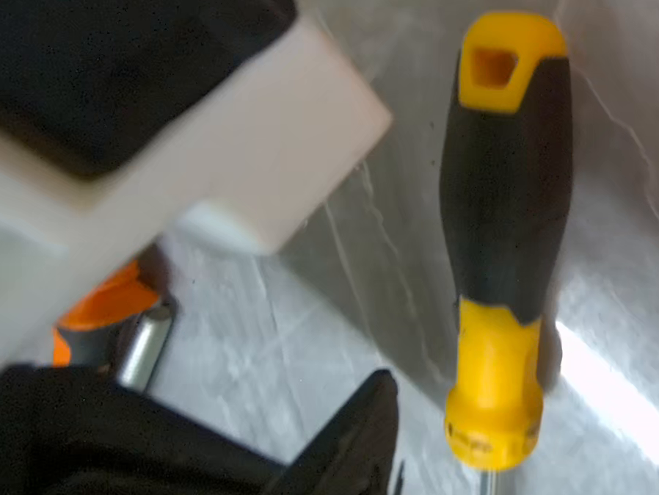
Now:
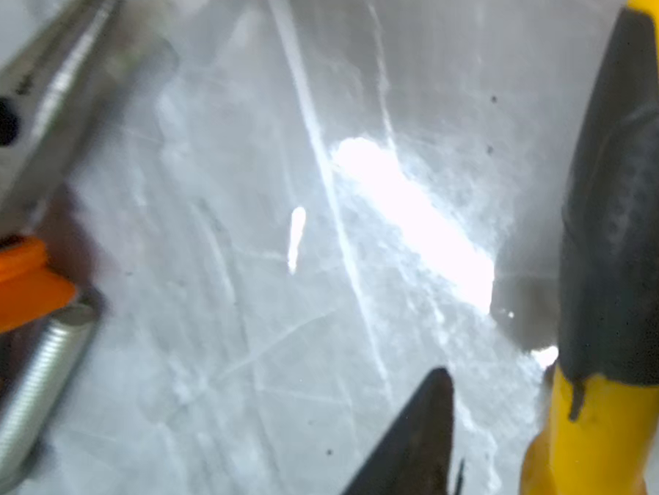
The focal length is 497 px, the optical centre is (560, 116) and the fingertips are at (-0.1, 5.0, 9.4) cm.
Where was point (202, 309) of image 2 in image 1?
[244, 304]
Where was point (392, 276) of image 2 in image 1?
[374, 265]
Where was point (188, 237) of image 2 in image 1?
[233, 252]
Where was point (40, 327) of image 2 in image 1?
[136, 323]
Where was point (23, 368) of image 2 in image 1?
[124, 356]
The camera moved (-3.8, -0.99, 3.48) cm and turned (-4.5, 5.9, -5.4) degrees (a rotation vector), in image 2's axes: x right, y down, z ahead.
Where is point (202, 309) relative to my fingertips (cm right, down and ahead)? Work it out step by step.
Same point in image 1: (244, 304)
Lens distortion: small
With the camera's turn undone = (244, 304) rotated by (4.5, -5.9, 5.4) degrees = (160, 239)
Shift in y = 239 - 309 = -70 px
Pixels from centre = 239 - 116 = 123 px
Depth = (focal length * move down - pixels from centre * move ahead) / shift = (497 * (-0.99) - 123 * 3.48) / (-70) = (-492.03 - 428.04) / (-70) = -920.07 / (-70) = 13.1 cm
Right of the camera: about -9.5 cm
Down from the camera: about 4.8 cm
From the fingertips = (right, down, depth) - fingertips = (-9.5, 4.8, 13.1) - (-0.1, 5.0, 9.4) = (-9.4, -0.2, 3.7) cm
Is that point where the fingertips would close? no
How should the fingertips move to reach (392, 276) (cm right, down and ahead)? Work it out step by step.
Same point in image 1: (374, 265)
Lens distortion: small
With the camera's turn undone = (374, 265) rotated by (4.5, -5.9, 5.4) degrees = (305, 208)
Shift in x = 305 - 392 = -87 px
Pixels from centre = 305 - 560 = -255 px
Depth = (focal length * move right - pixels from centre * move ahead) / shift = (497 * (-3.8) - (-255) * 3.48) / (-87) = (-1888.6 - (-887.4)) / (-87) = -1001.2 / (-87) = 11.5 cm
Right of the camera: about -3.9 cm
Down from the camera: about 3.5 cm
From the fingertips = (right, down, depth) - fingertips = (-3.9, 3.5, 11.5) - (-0.1, 5.0, 9.4) = (-3.8, -1.5, 2.1) cm
Is that point where the fingertips would close? no
